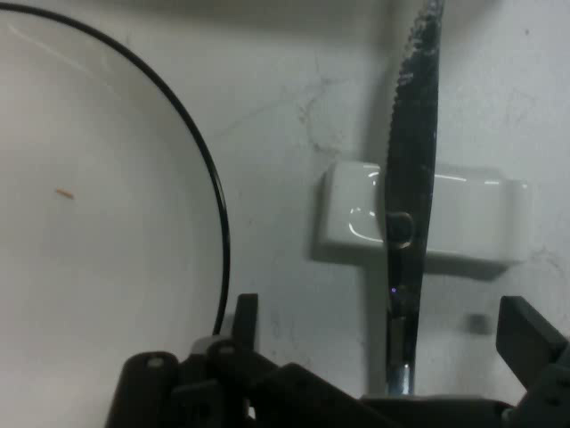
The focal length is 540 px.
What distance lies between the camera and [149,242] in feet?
0.64

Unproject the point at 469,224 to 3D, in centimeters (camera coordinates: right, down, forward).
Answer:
(6.4, 0.4, 18.7)

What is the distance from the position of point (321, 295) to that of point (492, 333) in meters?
0.06

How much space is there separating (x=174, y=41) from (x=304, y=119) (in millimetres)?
59

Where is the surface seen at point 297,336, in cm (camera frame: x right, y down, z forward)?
(0.4, 4.5, 19.6)

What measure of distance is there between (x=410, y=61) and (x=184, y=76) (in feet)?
0.28

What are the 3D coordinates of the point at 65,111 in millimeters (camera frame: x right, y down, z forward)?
(-82, -38, 201)

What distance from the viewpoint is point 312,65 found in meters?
0.21

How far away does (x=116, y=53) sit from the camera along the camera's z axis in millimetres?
191

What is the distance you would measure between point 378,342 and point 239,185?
78mm

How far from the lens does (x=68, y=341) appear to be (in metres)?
0.19

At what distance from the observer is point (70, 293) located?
0.20m

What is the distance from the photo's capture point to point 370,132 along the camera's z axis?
0.674 ft

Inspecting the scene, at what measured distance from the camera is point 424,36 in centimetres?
17.8

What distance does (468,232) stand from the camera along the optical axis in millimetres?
187

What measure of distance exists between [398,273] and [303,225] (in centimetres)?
3.9

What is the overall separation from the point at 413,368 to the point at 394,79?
4.23 inches

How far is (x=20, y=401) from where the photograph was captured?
0.19 m
